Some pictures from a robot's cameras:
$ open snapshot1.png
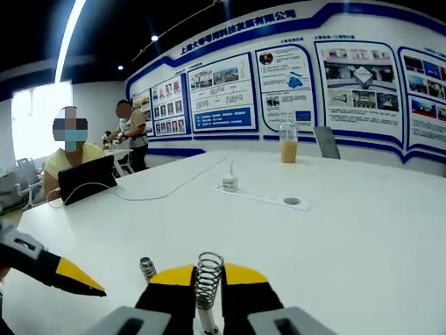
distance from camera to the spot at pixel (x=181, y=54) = 9.0 feet
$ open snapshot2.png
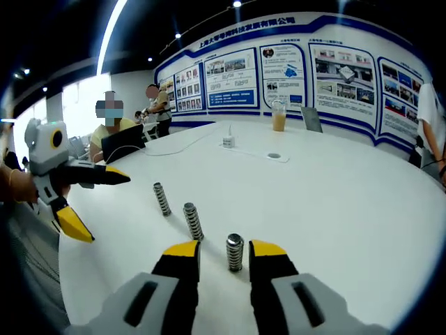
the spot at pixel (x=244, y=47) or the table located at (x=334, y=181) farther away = The spot at pixel (x=244, y=47)
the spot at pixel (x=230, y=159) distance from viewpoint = 1.4 feet
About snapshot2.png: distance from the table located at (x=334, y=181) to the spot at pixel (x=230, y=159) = 1.0 feet
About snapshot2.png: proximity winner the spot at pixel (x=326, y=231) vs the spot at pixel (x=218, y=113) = The spot at pixel (x=326, y=231)
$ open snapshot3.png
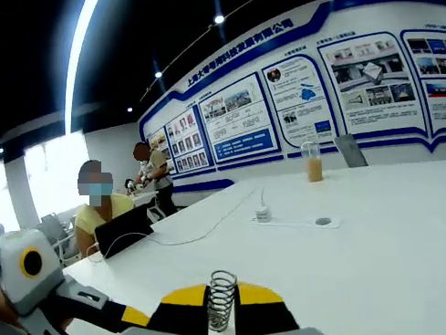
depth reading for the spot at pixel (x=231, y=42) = 7.6 feet
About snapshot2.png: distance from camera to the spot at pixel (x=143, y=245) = 0.5 feet
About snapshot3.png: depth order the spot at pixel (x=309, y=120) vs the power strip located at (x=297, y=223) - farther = The spot at pixel (x=309, y=120)
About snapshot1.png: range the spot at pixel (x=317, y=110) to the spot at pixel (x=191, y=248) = 6.6 feet
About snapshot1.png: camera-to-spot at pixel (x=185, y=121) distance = 10.1 feet
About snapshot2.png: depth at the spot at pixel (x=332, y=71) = 3.8 feet
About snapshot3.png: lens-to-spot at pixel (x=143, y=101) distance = 14.0 feet
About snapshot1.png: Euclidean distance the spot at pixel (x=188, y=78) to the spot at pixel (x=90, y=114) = 9.4 feet
